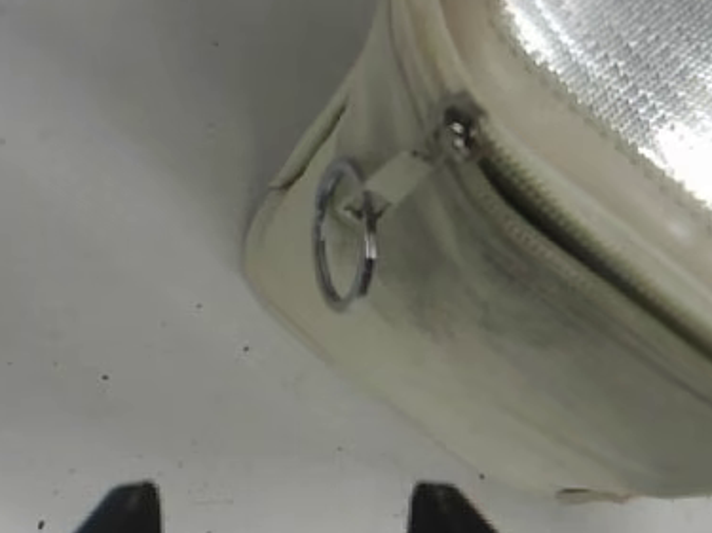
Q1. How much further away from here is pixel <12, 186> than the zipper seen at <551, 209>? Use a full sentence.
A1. The offset in depth of pixel <12, 186> relative to the zipper seen at <551, 209> is 0.117 meters.

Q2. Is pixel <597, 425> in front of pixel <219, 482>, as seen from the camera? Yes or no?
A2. Yes.

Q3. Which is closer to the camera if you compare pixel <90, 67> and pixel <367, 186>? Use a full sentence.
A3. Checking pixel <90, 67> against pixel <367, 186>, the one with less depth is pixel <367, 186>.

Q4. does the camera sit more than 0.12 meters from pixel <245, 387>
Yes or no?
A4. Yes.

